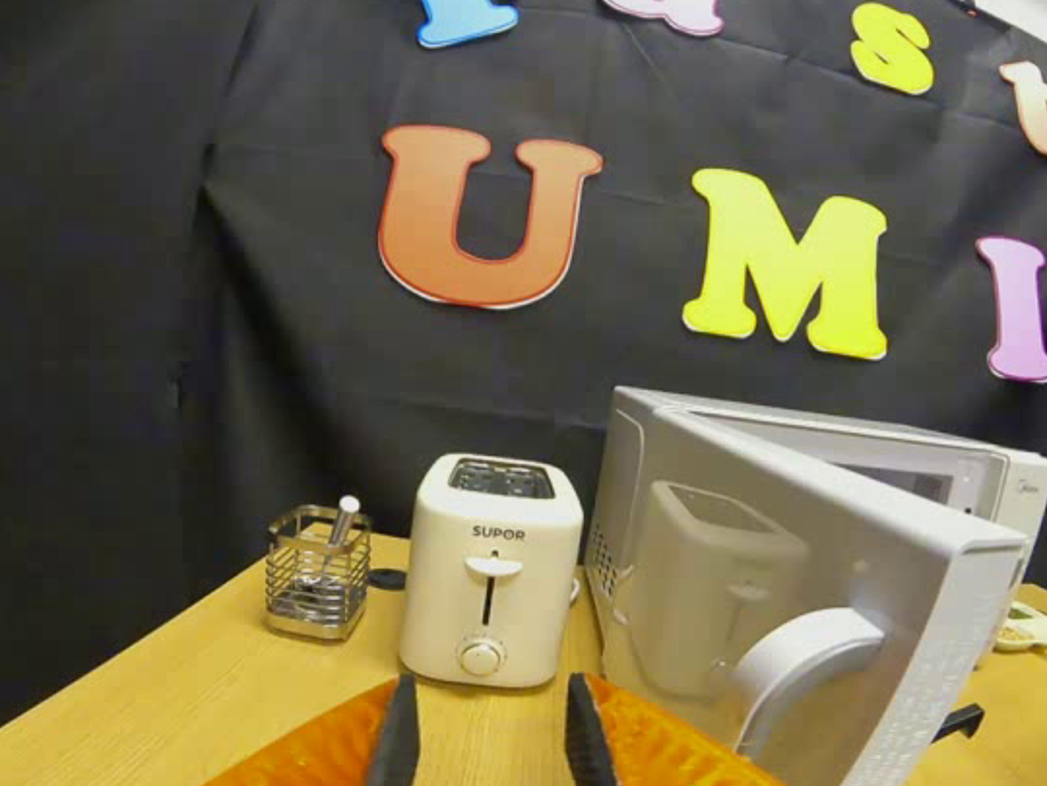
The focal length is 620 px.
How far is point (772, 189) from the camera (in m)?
0.819
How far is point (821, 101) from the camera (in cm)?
80.7
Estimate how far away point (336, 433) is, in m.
0.809
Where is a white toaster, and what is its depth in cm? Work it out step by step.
Pixel: (501, 511)
Edges: (409, 561), (573, 581)
Span in pixels = sqrt((573 - 409)^2 + (581 - 561)^2) = 165 px
Physical span ≈ 11.1 cm
Depth = focal length * physical span / span in pixels = 620 * 11.1 / 165 = 41.7 cm
